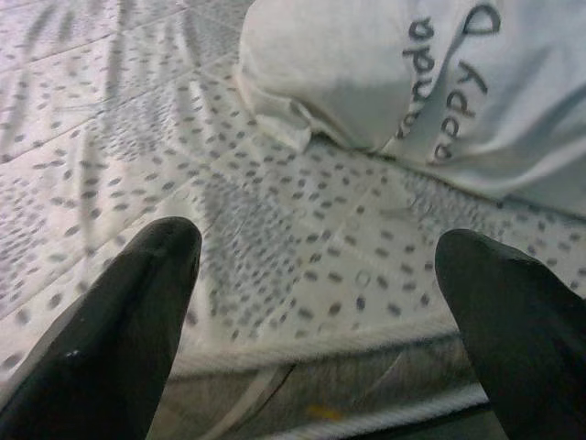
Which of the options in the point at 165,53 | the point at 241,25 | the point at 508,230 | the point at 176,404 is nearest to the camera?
the point at 176,404

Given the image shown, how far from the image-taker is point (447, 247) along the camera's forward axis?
0.097 m

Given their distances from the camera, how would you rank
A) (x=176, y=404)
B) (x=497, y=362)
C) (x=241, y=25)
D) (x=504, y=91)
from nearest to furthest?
(x=497, y=362) → (x=176, y=404) → (x=504, y=91) → (x=241, y=25)

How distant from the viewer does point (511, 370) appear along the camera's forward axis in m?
0.071

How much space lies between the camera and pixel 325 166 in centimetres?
27.4

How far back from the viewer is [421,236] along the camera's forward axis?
244 millimetres

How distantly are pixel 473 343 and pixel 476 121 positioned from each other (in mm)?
182

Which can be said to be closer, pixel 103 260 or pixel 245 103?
pixel 103 260

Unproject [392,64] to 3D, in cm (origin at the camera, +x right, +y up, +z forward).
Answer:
(5.8, 9.4, 22.7)

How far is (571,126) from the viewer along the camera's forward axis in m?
0.213

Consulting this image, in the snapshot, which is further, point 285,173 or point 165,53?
point 165,53

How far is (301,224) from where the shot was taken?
23.5cm

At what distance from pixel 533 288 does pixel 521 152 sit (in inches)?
7.78

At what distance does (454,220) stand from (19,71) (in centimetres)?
35.7

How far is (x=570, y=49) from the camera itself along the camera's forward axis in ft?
0.667

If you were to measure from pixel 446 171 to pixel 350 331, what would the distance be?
0.147m

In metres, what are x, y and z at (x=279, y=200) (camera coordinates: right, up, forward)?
(-0.011, 0.012, 0.246)

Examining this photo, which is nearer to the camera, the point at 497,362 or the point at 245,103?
the point at 497,362

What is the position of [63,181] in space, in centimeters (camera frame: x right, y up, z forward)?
(-14.6, 2.3, 23.1)

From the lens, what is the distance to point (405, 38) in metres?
0.221

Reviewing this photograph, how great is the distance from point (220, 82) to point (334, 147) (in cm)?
12.1

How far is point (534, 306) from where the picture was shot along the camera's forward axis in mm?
64

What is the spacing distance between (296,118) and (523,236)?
18.1cm
